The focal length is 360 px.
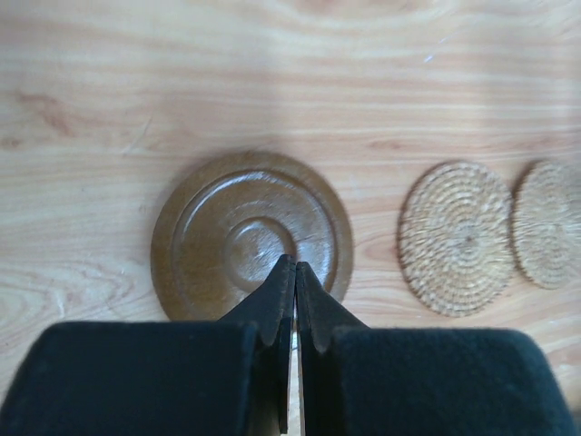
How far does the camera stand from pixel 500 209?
0.26 metres

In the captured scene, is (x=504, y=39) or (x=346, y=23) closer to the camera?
(x=346, y=23)

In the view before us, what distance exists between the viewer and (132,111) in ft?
0.57

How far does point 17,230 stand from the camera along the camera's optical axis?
0.16 meters

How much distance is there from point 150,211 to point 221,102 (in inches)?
2.68

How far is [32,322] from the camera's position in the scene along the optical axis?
15.8 centimetres

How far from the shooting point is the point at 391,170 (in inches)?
8.90

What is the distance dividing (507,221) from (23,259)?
0.29 metres

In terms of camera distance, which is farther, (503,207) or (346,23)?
(503,207)

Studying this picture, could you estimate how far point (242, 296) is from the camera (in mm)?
185

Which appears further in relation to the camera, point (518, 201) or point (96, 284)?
point (518, 201)

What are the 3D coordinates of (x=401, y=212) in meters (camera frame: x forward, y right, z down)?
(0.228, 0.068, -0.006)

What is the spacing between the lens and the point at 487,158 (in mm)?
256

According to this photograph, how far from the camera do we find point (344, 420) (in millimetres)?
30

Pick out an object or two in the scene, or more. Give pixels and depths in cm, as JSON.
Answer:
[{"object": "dark brown coaster", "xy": [236, 232], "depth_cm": 18.5}]

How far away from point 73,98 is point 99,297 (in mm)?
94

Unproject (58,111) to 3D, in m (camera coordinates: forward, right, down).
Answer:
(0.161, -0.109, -0.051)

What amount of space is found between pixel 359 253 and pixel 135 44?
0.542ft
